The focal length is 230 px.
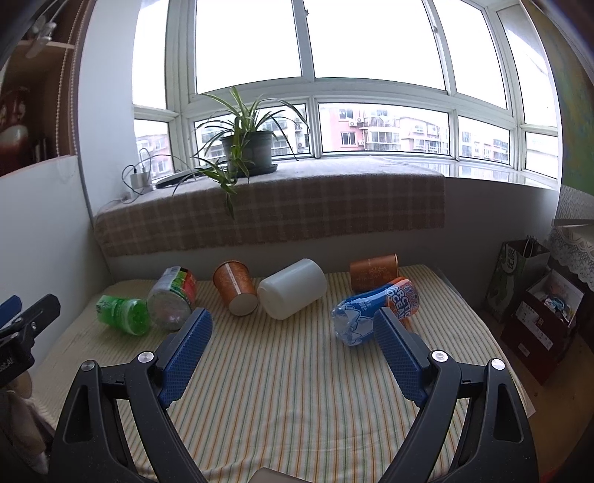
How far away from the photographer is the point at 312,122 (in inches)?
40.96

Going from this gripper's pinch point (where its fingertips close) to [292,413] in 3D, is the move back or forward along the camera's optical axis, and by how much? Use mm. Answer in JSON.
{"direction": "forward", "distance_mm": 75}

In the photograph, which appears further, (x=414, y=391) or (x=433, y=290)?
(x=433, y=290)

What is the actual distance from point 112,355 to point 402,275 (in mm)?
571

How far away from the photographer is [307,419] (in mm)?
195

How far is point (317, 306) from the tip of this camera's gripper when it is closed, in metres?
0.258

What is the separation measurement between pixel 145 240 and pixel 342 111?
1092 mm

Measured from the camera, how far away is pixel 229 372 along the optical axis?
0.262 meters

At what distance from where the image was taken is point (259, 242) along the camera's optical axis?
48.7cm

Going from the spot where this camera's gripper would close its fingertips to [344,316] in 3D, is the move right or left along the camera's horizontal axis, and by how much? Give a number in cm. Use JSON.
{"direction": "right", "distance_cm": 6.4}

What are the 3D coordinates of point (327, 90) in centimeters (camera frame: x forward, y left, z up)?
(95.6, -18.0, 79.7)

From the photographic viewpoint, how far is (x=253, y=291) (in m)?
0.360

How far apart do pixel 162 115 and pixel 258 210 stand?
87.4 cm

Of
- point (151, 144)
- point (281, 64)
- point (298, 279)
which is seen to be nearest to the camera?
point (298, 279)

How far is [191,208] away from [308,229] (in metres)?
0.257

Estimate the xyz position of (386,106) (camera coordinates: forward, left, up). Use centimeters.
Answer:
(101.0, -51.7, 77.0)

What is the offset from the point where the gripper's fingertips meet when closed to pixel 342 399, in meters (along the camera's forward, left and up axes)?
(0.086, -0.055, -0.137)

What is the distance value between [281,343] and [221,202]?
30.4 centimetres

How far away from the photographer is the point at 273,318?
13.84 inches

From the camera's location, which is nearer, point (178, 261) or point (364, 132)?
point (178, 261)

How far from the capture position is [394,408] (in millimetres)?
189

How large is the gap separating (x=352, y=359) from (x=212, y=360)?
0.630ft

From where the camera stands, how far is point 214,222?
0.473 meters

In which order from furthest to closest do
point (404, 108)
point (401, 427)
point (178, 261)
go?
point (404, 108) > point (178, 261) > point (401, 427)

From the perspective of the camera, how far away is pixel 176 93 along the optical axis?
2.981ft

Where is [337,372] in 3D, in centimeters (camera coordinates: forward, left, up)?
(25.2, -5.6, -15.7)

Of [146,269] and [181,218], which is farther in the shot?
[146,269]
